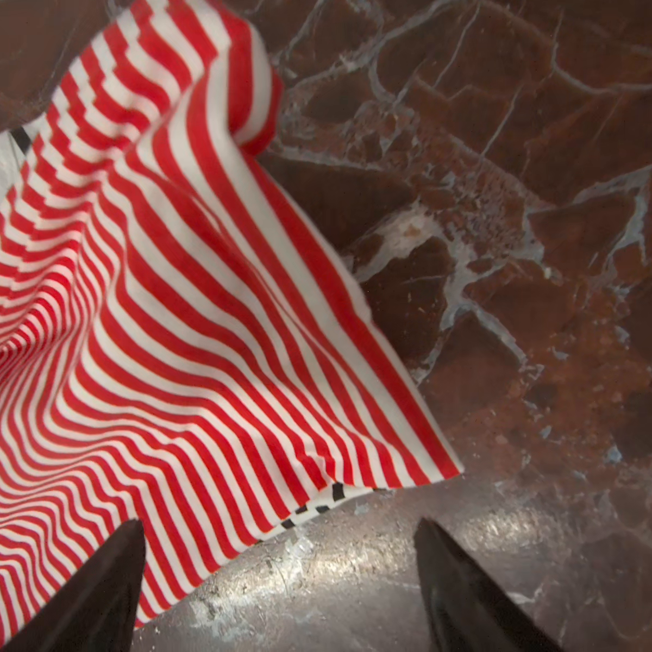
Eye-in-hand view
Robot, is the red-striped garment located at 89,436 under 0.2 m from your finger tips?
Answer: Yes.
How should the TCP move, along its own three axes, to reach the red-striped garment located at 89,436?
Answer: Left: 0.087 m, then down: 0.029 m, then forward: 0.068 m.
